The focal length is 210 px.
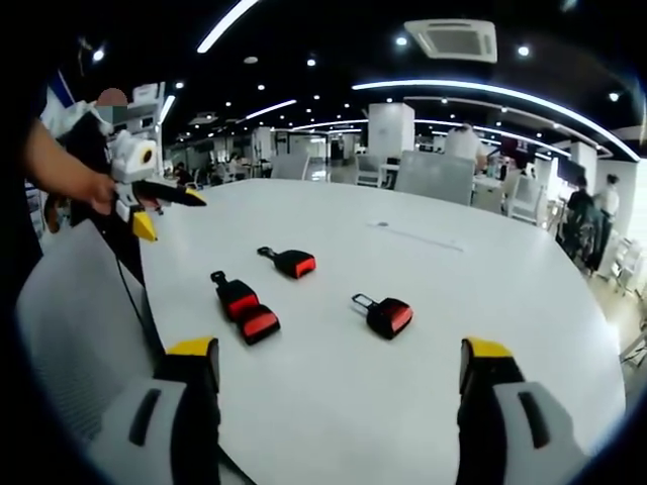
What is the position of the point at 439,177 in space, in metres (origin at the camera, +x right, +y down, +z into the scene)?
(0.598, -0.385, 1.025)

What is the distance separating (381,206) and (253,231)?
51.9 cm

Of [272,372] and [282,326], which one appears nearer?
[272,372]

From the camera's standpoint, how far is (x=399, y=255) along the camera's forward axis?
1.487 feet

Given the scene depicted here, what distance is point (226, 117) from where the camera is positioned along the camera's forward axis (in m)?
5.213

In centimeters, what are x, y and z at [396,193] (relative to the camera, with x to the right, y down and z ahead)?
(36.6, -29.8, 112.1)

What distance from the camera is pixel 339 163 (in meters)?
5.889

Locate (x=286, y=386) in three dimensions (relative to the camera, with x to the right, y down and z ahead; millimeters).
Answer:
(-46, 146, 186)

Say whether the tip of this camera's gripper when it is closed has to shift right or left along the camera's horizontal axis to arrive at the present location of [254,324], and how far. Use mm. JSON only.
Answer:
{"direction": "left", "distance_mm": 95}

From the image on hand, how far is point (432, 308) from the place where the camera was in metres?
0.292

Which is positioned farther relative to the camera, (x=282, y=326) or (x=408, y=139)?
(x=408, y=139)

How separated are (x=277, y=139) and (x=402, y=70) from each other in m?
4.277

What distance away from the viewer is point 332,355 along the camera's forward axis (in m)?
0.227

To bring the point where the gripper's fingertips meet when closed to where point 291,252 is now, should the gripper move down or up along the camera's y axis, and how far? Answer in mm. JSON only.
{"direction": "up", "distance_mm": 52}

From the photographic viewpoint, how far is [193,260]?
16.88 inches

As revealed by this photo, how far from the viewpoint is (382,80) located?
3.650m

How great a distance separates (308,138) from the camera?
604.4cm

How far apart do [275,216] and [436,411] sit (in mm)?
692

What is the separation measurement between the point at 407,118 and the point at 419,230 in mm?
5070

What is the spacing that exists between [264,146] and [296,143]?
3.317 ft

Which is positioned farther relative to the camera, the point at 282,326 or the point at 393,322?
the point at 282,326

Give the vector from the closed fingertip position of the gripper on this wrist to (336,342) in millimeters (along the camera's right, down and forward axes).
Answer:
(3, 55, 120)

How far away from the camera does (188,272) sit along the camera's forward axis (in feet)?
1.242

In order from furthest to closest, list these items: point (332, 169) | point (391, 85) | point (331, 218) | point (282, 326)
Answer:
point (332, 169)
point (391, 85)
point (331, 218)
point (282, 326)

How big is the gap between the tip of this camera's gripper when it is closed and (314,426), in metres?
0.107

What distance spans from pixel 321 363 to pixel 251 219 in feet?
1.903

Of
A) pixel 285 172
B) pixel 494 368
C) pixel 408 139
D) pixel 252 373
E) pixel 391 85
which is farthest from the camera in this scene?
pixel 408 139
